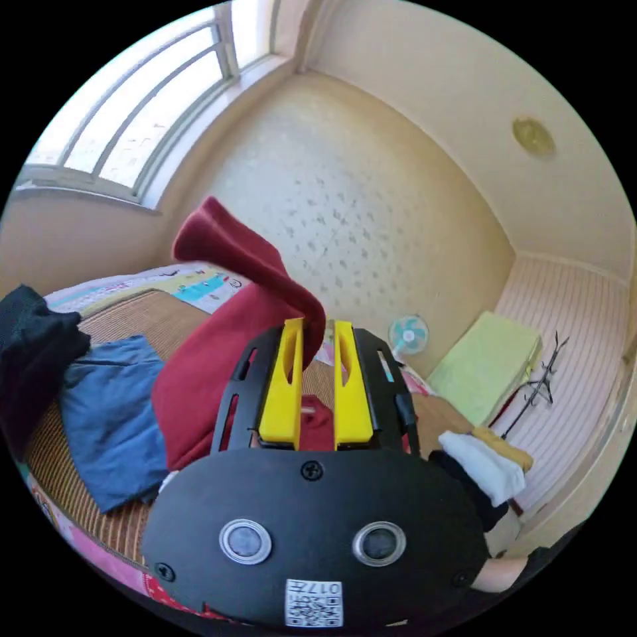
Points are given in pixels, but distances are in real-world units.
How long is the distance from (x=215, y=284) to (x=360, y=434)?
47.67 inches

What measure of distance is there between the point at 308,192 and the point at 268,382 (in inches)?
63.40

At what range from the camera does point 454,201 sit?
144.4 cm

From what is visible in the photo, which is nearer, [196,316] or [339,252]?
[196,316]

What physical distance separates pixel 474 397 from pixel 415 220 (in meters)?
1.871

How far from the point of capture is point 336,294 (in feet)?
5.075

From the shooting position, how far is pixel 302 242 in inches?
54.46

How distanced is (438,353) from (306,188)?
2.217 m

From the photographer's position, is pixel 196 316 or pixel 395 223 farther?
pixel 395 223

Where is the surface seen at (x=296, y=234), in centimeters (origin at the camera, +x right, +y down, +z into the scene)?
(-19.0, -70.4, 135.9)

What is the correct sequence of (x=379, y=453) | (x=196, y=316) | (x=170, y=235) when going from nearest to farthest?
(x=379, y=453) < (x=196, y=316) < (x=170, y=235)

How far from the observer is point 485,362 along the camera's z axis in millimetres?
1577

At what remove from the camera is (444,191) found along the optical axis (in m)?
1.400

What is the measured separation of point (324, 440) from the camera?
1.282 ft

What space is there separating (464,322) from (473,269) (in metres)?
0.662

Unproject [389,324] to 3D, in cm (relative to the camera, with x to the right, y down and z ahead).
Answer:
(65.9, -0.8, 171.8)

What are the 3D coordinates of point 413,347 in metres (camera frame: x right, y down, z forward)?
(0.773, 0.187, 1.456)

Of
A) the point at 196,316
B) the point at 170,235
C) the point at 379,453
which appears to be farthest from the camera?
the point at 170,235

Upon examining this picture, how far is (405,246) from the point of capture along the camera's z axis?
1527mm

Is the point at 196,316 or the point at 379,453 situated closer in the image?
the point at 379,453

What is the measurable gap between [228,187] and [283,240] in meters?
0.665

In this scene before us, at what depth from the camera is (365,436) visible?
0.200 feet

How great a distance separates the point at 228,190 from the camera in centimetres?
116.6
